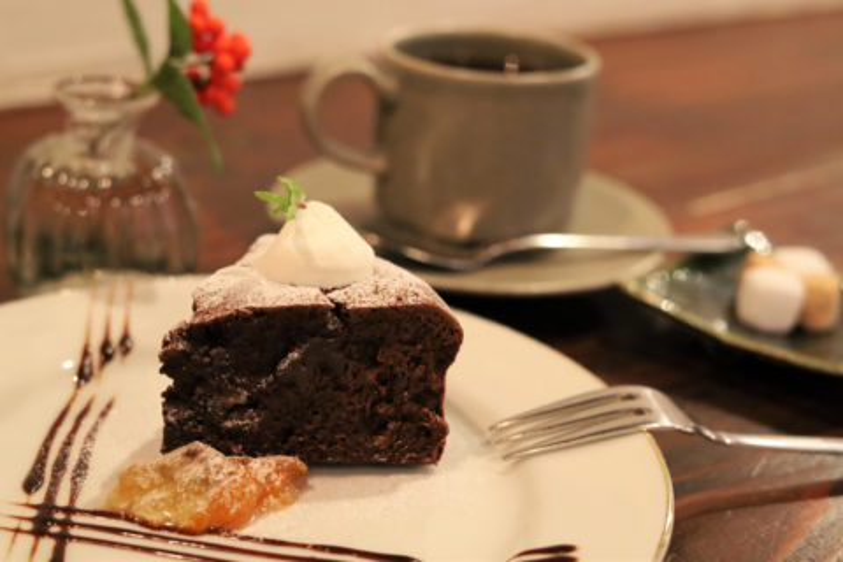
Camera distance of the moist chocolate cake?
(a) 817 millimeters
(b) 386 millimeters
(c) 182 millimeters
b
Is the silver spoon at less than 300 millimeters from the camera?
(a) No
(b) Yes
a
Say the depth of the green ceramic mug.
(a) 1175 millimeters
(b) 471 millimeters
(c) 298 millimeters
(d) 744 millimeters
b
Could you estimate how far pixel (671, 151) is from the camera?
(a) 164 millimeters
(b) 1269 millimeters
(c) 642 millimeters
(d) 325 millimeters
c
